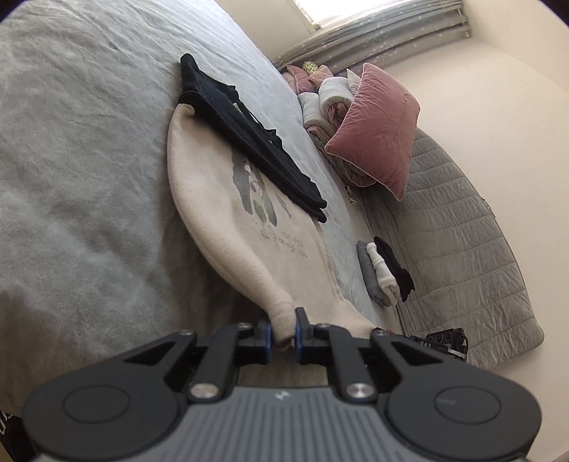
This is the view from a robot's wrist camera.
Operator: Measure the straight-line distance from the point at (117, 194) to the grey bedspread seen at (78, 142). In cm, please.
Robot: 5.2
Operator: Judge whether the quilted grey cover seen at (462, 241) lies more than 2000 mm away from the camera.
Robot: no
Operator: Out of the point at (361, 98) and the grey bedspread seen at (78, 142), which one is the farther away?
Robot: point at (361, 98)
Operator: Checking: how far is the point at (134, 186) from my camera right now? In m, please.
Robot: 0.172
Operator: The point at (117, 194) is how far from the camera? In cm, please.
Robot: 15.5
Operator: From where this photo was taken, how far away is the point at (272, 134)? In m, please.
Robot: 0.534
